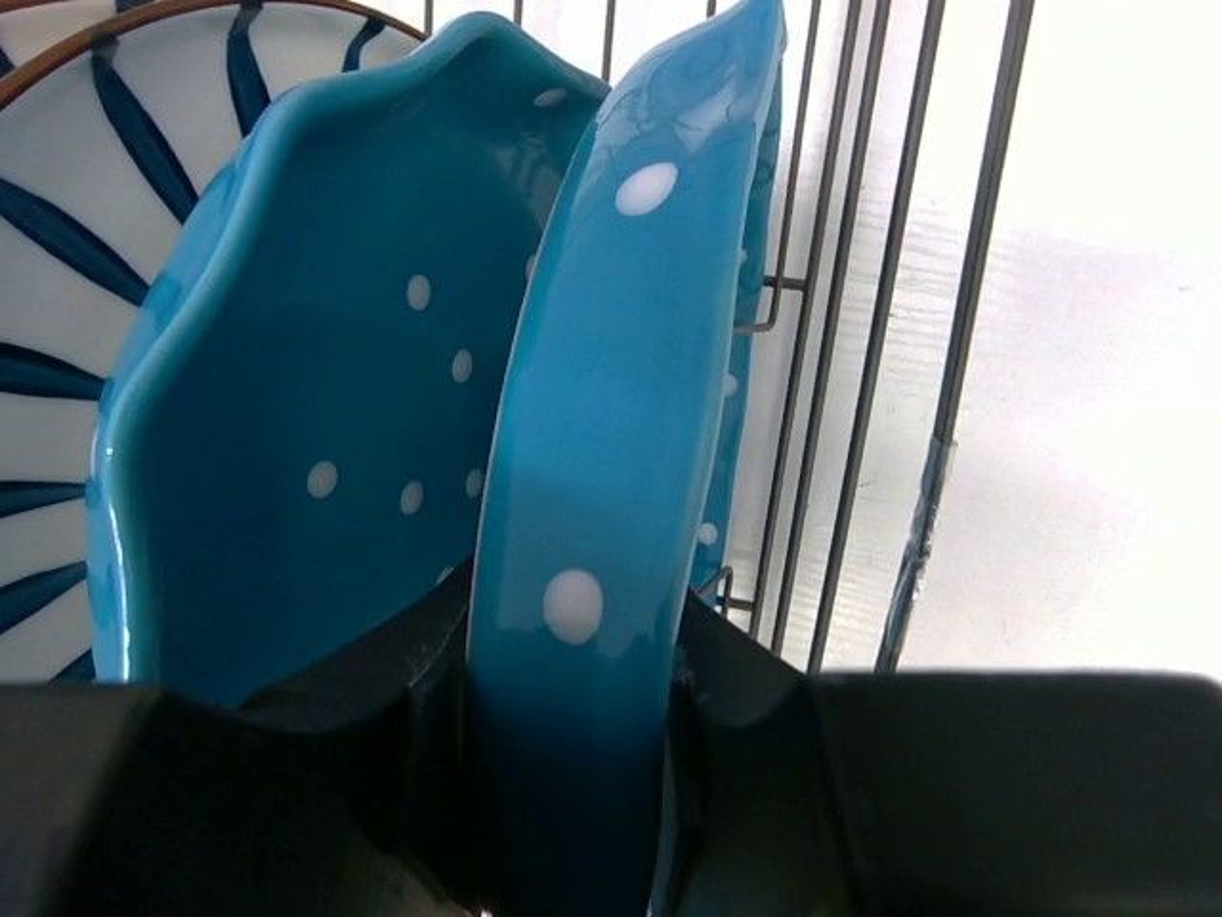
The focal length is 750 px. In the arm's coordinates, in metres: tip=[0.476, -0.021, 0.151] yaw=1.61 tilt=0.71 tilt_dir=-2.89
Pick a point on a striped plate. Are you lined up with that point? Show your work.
Striped plate: pixel (125, 119)
Where the gripper would land if it went straight down: (653, 449)
Offset right in the picture ≈ -0.074 m
Offset up in the picture ≈ 0.080 m
Picture right, in the arm's axes = (cos(yaw), sin(yaw)) = (cos(1.61), sin(1.61)) = (-0.039, 0.999)
Picture up, in the arm's axes = (-sin(yaw), cos(yaw)) = (-0.999, -0.039)
Move = offset right × picture right + offset up × picture up = -0.074 × (-0.039, 0.999) + 0.080 × (-0.999, -0.039) = (-0.077, -0.077) m
New position = tip + move = (0.476, -0.021) + (-0.077, -0.077) = (0.399, -0.098) m
Distance to move = √((-0.077)² + (-0.077)²) = 0.109 m
Lined up (within 0.02 m)? 0.109 ≥ 0.02, so no
